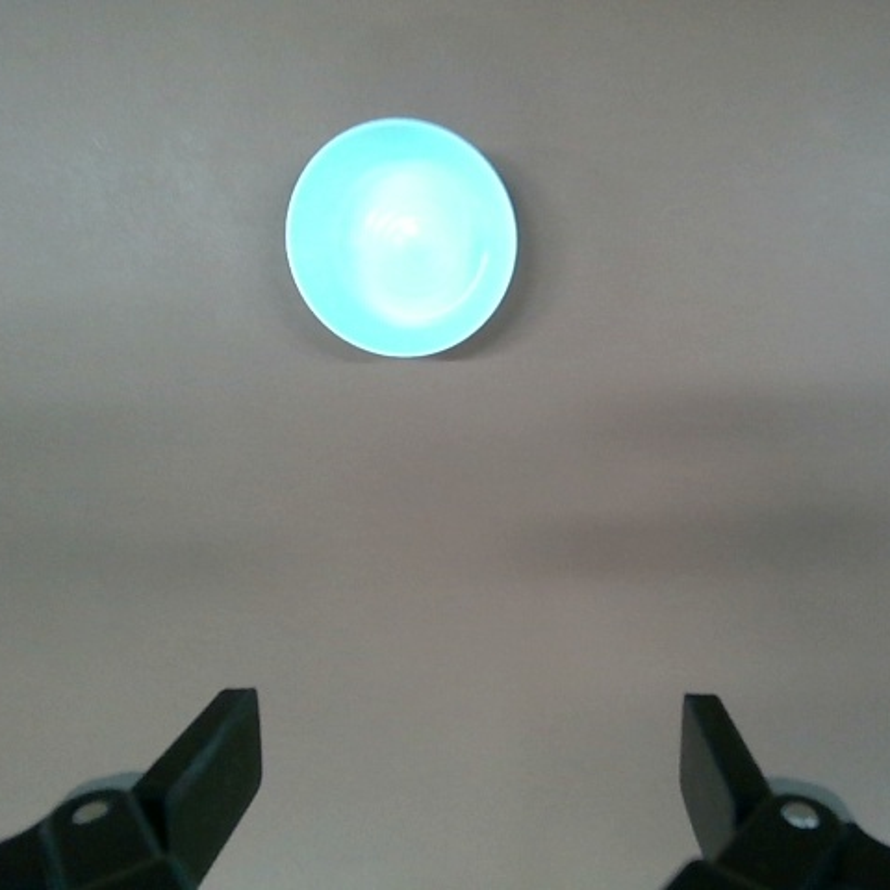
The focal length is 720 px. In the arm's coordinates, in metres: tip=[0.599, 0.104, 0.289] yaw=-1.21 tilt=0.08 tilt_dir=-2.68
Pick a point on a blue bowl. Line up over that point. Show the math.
Blue bowl: pixel (399, 214)
Going straight down, the gripper lands at: (500, 455)
Gap right in the image ≈ -0.054 m
Gap up in the image ≈ 0.142 m
Image right, in the arm's axes = (cos(yaw), sin(yaw)) = (cos(-1.21), sin(-1.21)) = (0.353, -0.936)
Image up, in the arm's axes = (-sin(yaw), cos(yaw)) = (0.936, 0.353)
Move = gap right · image right + gap up · image up = -0.054 · (0.353, -0.936) + 0.142 · (0.936, 0.353) = (0.114, 0.101) m
New position = tip + move = (0.599, 0.104) + (0.114, 0.101) = (0.713, 0.205) m
Length of the move = √(0.114² + 0.101²) = 0.152 m
Lined up already (within 0.02 m)? 0.152 ≥ 0.02, so no
